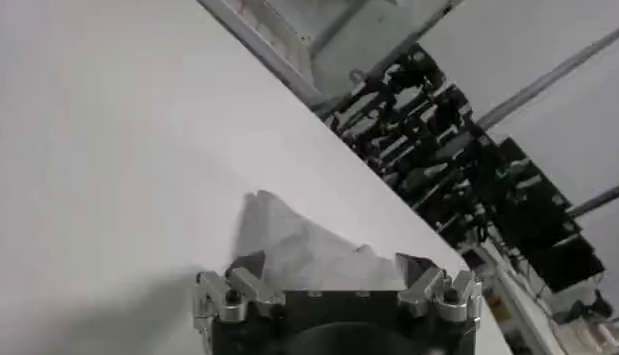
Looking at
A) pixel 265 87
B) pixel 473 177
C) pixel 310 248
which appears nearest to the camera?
pixel 310 248

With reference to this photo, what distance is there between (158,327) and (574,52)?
7.250 ft

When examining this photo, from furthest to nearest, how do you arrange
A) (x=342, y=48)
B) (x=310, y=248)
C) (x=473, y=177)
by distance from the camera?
1. (x=473, y=177)
2. (x=342, y=48)
3. (x=310, y=248)

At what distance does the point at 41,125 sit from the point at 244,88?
291 mm

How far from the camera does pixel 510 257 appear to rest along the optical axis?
207.9 centimetres

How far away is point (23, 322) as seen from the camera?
14.0cm

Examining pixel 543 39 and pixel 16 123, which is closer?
pixel 16 123

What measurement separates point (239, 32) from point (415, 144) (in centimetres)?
81.6

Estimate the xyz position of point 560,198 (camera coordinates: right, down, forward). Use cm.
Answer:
(121.8, 10.2, 157.8)

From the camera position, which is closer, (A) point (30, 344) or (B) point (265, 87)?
(A) point (30, 344)

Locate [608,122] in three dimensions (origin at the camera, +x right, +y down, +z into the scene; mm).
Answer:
(1803, -332, 1965)

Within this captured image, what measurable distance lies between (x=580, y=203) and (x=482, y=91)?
4.579 ft

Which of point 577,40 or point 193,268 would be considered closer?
point 193,268

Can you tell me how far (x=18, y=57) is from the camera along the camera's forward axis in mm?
215

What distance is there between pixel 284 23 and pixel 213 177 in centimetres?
106.0

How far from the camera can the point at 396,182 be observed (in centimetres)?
152.3

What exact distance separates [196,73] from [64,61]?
0.512 ft

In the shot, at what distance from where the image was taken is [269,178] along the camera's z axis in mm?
373

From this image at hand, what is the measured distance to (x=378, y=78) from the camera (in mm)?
1241

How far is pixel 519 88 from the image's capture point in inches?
70.21

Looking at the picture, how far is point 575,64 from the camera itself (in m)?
1.723

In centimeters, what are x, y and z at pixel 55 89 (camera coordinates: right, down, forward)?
(-17.0, -5.9, 22.1)

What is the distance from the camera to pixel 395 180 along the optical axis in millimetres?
1526
